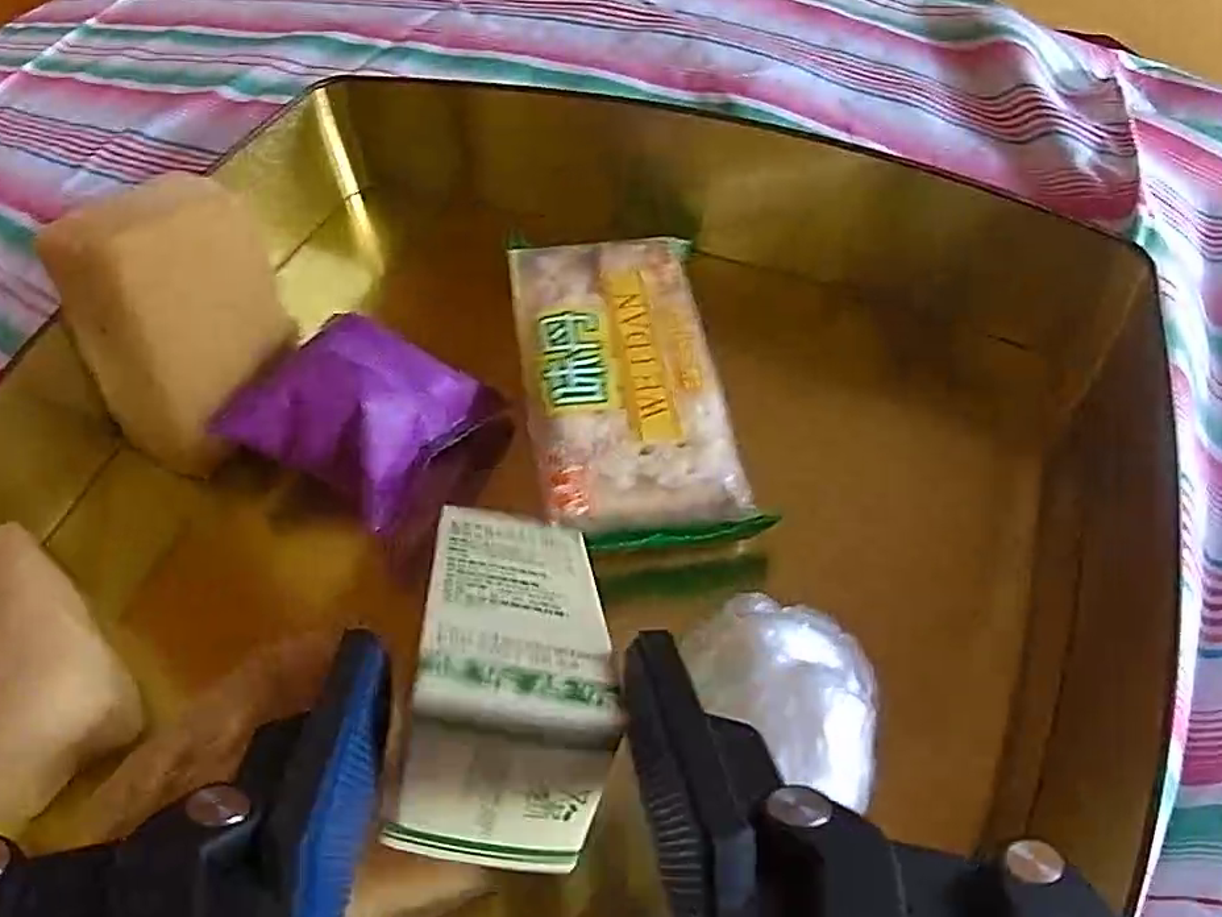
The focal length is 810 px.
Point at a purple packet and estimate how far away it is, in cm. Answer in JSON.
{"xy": [366, 426], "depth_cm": 19.2}
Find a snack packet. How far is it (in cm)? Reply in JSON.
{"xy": [630, 386], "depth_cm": 19.8}
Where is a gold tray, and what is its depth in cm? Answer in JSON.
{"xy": [919, 215], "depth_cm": 19.7}
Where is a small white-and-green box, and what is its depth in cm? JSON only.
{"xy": [518, 650], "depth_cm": 10.8}
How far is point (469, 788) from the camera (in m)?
0.10
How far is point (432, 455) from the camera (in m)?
0.20
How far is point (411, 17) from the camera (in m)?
0.40
